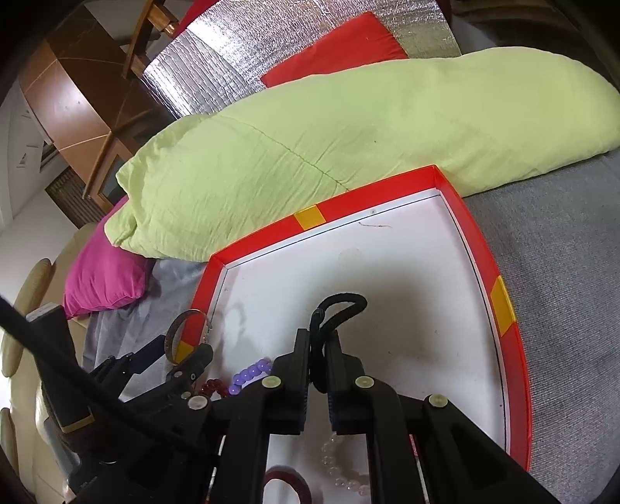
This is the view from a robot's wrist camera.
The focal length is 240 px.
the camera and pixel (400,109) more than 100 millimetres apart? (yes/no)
yes
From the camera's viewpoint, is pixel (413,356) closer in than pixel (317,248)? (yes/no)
yes
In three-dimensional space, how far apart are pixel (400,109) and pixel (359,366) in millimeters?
A straight line from pixel (400,109) to pixel (359,366) would be 194 millimetres long.
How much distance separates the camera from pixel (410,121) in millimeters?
Pixel (410,121) lies at roughly 155 millimetres from the camera.
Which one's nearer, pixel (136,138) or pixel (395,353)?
Comparing pixel (136,138) and pixel (395,353), the smaller distance from the camera belongs to pixel (395,353).
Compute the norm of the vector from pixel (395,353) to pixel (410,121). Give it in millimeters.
The Euclidean distance from pixel (395,353) to pixel (410,121) measures 176 millimetres.
